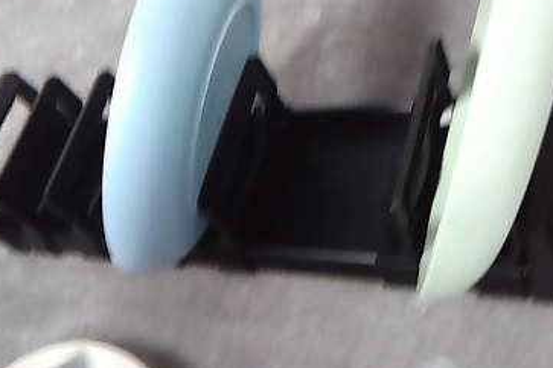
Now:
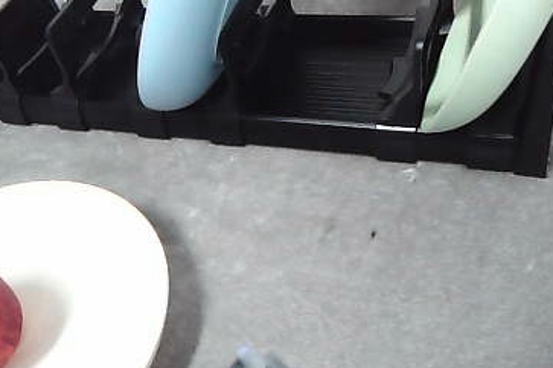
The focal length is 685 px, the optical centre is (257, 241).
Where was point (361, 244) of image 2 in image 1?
out of view
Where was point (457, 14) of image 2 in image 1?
[459, 99]
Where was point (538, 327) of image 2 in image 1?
out of view
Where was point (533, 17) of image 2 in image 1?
[492, 231]
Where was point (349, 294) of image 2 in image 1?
out of view
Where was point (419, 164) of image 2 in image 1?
hidden
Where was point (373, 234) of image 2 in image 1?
out of view
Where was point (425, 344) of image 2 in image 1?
out of view
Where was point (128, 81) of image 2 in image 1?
hidden
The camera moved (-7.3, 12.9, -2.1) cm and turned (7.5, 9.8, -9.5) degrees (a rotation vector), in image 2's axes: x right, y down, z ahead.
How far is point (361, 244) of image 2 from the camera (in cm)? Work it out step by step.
Match in image 1: out of view, so can't triangulate
Depth ≈ 36.8 cm
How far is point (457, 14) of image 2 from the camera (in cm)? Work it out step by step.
Match in image 1: (459, 99)
Lens distortion: small
Corrected for the turn = (459, 99) rotated by (-7.5, -9.8, 9.5) degrees = (347, 218)
Disparity in y = 218 - 14 = 204 px
Pixels from centre = 218 - 241 = -23 px
Depth = (focal length * move down - pixels from centre * move ahead) / disparity = (685 * 12.9 - (-23) * (-2.1)) / 204 = (8836.5 - 48.3) / 204 = 8788.2 / 204 = 43.1 cm
